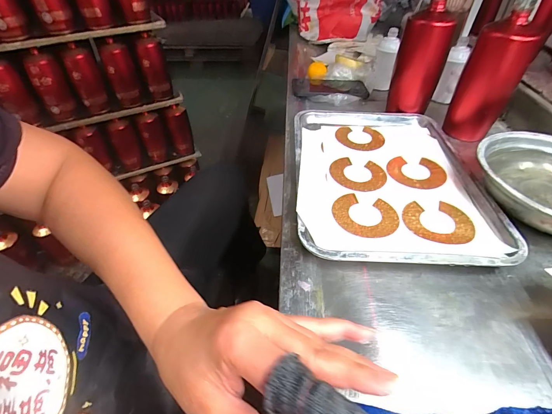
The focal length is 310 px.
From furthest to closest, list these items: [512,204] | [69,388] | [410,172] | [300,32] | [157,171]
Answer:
[157,171], [300,32], [410,172], [512,204], [69,388]

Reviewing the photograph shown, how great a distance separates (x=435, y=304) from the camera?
311 mm

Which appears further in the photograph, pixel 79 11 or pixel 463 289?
pixel 79 11

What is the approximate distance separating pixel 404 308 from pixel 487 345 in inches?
2.96

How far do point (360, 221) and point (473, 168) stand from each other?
215mm

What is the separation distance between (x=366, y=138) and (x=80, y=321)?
48.3cm

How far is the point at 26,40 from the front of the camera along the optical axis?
2.513 ft

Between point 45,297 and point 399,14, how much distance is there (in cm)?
144.9

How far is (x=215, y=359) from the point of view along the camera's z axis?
174mm

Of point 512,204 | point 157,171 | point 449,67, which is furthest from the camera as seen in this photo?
point 157,171

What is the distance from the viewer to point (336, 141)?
53.0cm

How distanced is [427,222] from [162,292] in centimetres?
32.3

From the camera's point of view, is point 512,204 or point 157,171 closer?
point 512,204

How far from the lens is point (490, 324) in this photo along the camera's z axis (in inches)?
11.77

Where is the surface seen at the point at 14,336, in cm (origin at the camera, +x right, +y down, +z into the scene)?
(-15.9, 7.8, 18.6)

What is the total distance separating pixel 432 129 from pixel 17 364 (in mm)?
615

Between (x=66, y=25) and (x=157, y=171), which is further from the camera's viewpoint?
(x=157, y=171)

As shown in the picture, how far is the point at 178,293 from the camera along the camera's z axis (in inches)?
9.52

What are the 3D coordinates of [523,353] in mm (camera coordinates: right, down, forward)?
(225, 134, 279)

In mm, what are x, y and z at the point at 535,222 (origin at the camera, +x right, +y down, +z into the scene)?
(313, 19, 370)

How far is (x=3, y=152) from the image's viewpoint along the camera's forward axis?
0.778 ft

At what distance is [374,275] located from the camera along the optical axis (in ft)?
1.096

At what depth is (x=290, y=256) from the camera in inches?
13.47
